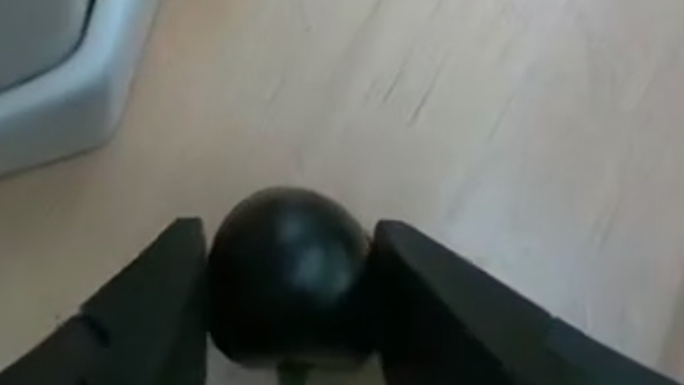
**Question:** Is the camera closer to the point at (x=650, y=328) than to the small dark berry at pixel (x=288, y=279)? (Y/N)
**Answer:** N

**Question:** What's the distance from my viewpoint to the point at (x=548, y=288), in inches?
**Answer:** 4in

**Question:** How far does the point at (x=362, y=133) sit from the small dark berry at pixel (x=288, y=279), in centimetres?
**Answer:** 3cm

